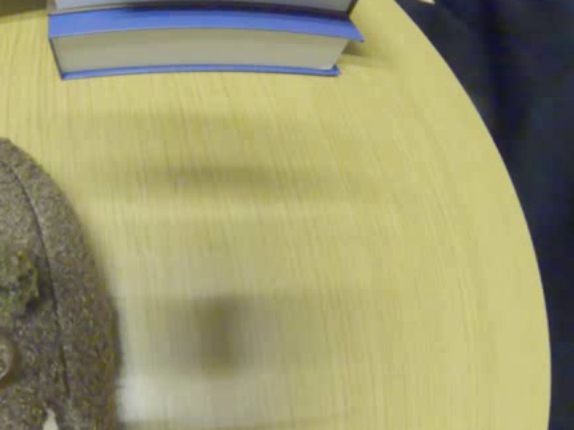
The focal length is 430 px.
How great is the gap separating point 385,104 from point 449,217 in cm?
8.6

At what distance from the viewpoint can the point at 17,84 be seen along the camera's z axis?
0.628 ft

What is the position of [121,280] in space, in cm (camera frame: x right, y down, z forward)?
(-6.9, 3.1, 16.9)

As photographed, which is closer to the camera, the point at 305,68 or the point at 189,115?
the point at 189,115

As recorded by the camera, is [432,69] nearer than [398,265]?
No

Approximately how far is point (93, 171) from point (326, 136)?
0.125 metres

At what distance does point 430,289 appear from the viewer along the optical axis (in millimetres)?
222

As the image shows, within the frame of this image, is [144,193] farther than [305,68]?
No

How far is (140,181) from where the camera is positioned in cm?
19.0

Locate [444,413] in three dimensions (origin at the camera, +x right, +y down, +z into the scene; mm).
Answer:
(94, 108, 195)

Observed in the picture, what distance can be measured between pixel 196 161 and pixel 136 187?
33 mm

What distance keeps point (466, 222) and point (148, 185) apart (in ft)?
0.620

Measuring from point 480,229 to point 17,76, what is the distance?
11.37 inches

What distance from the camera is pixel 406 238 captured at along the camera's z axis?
0.229 metres

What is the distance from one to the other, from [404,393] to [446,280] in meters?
0.074

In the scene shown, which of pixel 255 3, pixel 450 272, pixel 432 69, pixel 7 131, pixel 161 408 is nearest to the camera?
pixel 161 408

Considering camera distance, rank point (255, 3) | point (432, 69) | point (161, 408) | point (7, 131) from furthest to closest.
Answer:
point (432, 69) → point (255, 3) → point (7, 131) → point (161, 408)

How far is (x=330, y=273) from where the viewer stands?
203 mm

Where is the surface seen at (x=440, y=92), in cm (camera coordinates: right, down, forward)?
(12.2, -10.4, 29.0)

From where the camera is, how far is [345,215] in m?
0.219

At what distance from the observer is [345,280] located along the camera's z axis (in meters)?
0.204

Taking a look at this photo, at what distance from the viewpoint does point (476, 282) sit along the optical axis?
0.238 m

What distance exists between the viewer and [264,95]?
23.3 cm
